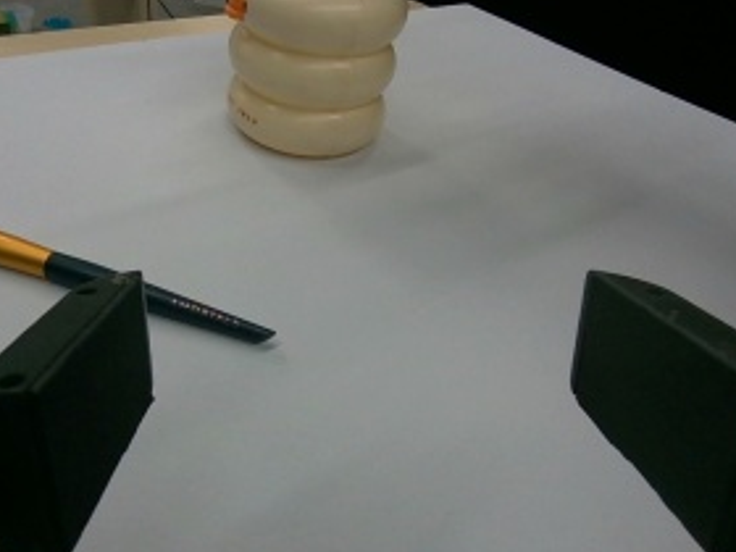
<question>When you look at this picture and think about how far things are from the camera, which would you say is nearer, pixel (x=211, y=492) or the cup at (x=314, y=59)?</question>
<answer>Looks like pixel (x=211, y=492).</answer>
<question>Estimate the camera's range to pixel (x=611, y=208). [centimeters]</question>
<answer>Pixel (x=611, y=208) sits about 37.9 centimeters away.</answer>
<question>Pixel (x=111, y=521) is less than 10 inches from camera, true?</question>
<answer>yes</answer>
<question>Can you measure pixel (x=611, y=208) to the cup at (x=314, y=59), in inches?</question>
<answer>Best guess: 8.3 inches.</answer>
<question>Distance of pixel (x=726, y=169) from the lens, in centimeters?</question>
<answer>I'd say 45.3 centimeters.</answer>
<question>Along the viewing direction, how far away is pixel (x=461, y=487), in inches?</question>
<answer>Depth: 8.2 inches.</answer>
